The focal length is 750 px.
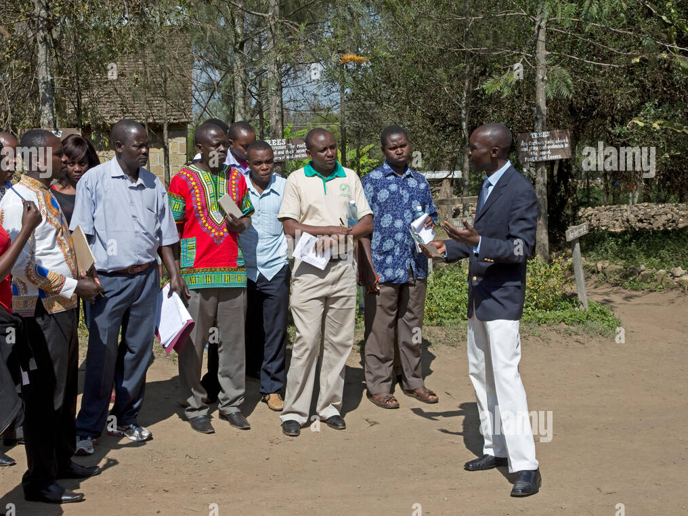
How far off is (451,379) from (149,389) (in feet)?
9.61

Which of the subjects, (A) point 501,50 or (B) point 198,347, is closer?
(B) point 198,347

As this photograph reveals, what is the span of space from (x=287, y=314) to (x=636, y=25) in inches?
394

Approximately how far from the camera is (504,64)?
51.9ft

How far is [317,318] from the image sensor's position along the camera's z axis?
237 inches

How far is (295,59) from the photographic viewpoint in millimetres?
11337

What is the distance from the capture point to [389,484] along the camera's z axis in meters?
4.92

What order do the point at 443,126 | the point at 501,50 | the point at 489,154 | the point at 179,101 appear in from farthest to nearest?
the point at 443,126 > the point at 179,101 > the point at 501,50 > the point at 489,154

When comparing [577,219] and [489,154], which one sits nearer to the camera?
[489,154]

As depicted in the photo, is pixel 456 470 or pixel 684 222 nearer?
pixel 456 470

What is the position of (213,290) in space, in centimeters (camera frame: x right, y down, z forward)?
(-104, 26, 594)

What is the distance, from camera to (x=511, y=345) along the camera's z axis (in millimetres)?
4822

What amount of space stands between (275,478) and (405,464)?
3.09 ft

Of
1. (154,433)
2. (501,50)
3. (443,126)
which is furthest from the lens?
(443,126)

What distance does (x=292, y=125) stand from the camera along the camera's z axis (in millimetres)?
28369

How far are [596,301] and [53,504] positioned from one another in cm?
834

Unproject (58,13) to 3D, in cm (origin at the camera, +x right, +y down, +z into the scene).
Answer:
(-337, -288, 884)

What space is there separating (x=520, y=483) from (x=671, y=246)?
1016 centimetres

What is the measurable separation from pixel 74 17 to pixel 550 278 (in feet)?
22.0

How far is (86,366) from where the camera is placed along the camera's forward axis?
17.2ft

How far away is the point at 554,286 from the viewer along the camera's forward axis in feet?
31.4

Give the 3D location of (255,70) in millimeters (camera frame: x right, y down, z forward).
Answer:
(-1799, -3801, 15341)

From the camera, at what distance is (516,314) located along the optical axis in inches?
190
